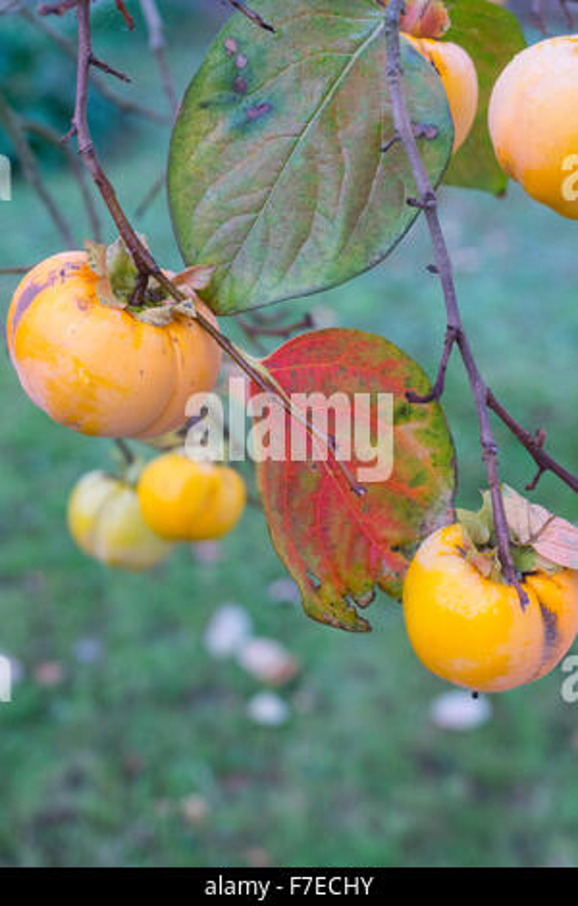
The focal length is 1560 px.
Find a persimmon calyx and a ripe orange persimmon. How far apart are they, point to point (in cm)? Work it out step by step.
Persimmon calyx: pixel (155, 293), depth ≈ 50.8 cm
Ripe orange persimmon: pixel (103, 355), depth ≈ 48.8 cm
Gap in the image plane ≈ 2.6 cm
Depth gap = 50.8 − 48.8 = 2.0 cm
Total distance = √(gap in the image plane² + depth gap²) = √(2.6² + 2.0²) = 3.3 cm
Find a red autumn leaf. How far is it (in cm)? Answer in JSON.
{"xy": [322, 488], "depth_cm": 54.7}
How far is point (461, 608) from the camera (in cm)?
48.7
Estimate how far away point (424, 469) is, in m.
0.54
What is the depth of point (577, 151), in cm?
49.7
